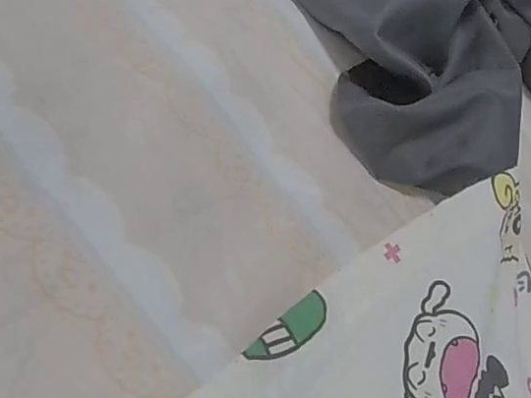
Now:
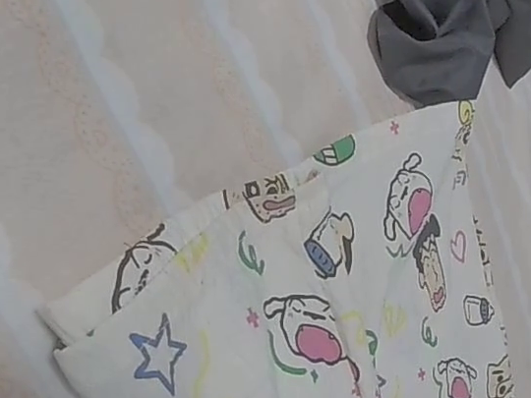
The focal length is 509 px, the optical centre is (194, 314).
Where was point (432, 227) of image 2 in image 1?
[493, 376]
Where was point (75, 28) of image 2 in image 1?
out of view
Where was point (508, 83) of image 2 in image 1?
out of view
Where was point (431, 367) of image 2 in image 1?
out of view
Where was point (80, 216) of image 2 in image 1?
out of view
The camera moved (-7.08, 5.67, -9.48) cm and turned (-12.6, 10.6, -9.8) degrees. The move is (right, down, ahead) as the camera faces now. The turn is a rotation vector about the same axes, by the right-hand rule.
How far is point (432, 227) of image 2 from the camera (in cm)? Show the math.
In image 1: (493, 376)
Lens distortion: too large to triangulate
Estimated depth ~ 31.7 cm
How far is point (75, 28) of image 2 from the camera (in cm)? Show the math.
In image 1: out of view, so can't triangulate
Estimated depth ~ 17.2 cm
